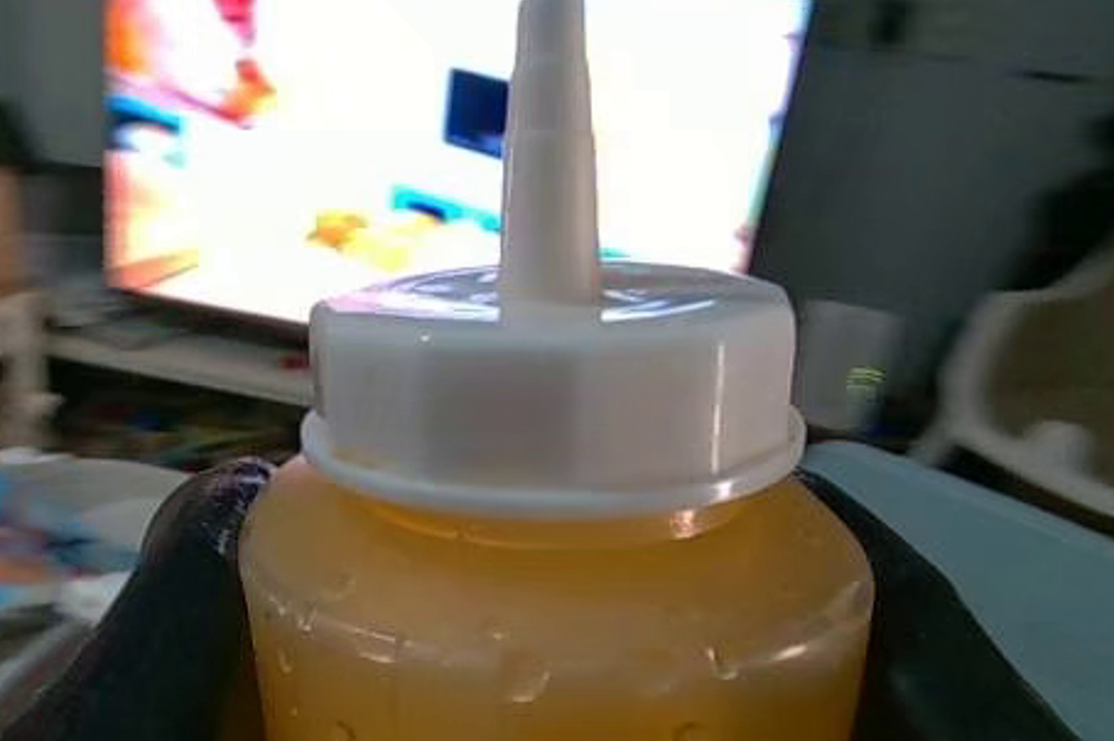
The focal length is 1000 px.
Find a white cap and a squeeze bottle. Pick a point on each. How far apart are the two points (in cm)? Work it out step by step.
White cap: pixel (545, 386), depth ≈ 5.8 cm
Squeeze bottle: pixel (590, 705), depth ≈ 5.8 cm
Gap in the image plane ≈ 1.9 cm
Depth gap = 5.8 - 5.8 = 0.0 cm
Distance = √(gap in the image plane² + depth gap²) = √(1.9² + 0.0²) = 1.9 cm
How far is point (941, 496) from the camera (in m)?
0.743
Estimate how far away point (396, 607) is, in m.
0.061
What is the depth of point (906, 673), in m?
0.065
